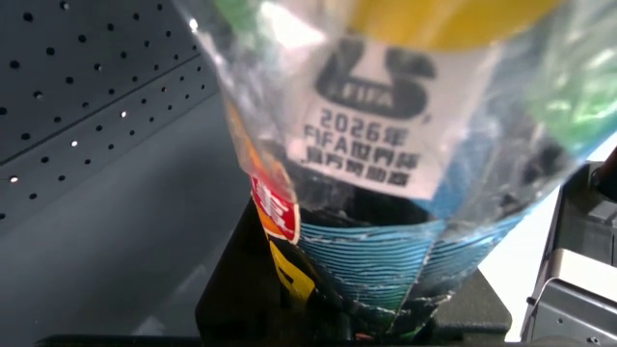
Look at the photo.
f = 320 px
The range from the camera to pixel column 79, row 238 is 25.8cm.
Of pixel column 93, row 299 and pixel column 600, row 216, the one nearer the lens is pixel column 93, row 299.
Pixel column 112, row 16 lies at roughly 25.6cm from the camera.
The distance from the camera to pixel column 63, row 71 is 24.3cm.
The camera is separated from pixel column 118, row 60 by 27.5cm.
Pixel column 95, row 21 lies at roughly 24.7cm from the camera.
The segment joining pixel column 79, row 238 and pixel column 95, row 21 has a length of 17.7cm.
